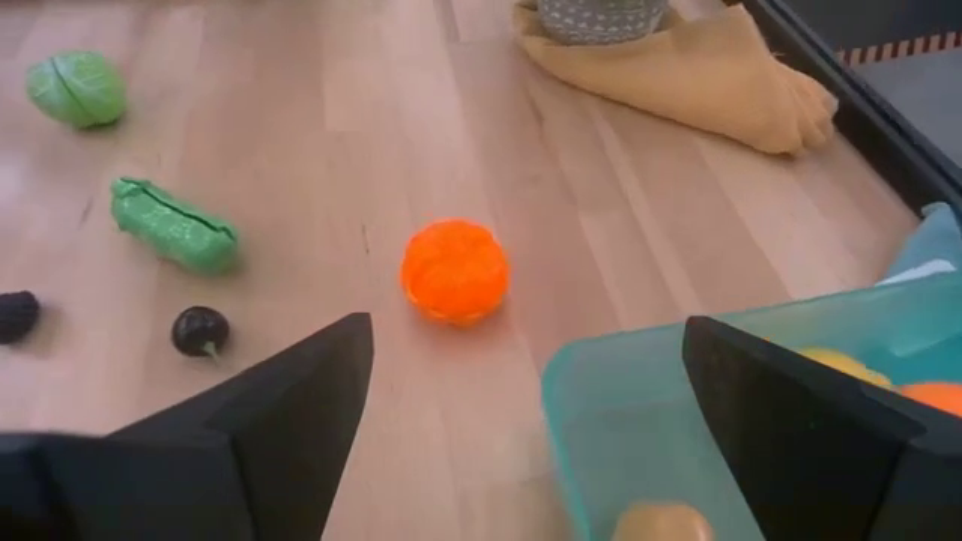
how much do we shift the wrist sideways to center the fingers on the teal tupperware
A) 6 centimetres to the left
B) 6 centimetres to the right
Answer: B) 6 centimetres to the right
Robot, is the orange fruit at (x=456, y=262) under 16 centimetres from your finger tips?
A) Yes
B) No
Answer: A) Yes
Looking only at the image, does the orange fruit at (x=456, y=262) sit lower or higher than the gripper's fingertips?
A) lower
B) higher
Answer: B) higher
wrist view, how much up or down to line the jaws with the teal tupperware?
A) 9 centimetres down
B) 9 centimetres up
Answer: A) 9 centimetres down
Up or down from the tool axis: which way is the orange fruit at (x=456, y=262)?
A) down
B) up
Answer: A) down
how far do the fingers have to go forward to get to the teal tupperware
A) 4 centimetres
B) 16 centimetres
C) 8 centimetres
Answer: C) 8 centimetres
